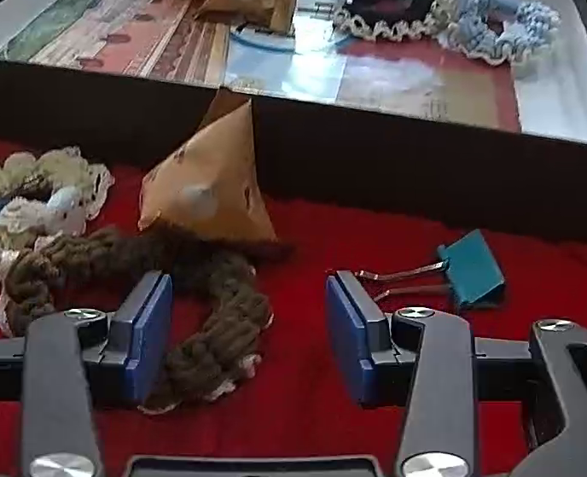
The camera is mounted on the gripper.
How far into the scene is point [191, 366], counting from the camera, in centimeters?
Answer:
around 16.4 cm
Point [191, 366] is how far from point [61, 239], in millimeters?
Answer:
around 58 mm
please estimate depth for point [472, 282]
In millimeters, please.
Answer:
around 199 mm
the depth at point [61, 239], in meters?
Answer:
around 0.185 m
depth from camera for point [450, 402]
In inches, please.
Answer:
around 2.9 in
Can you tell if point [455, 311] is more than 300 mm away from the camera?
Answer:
no
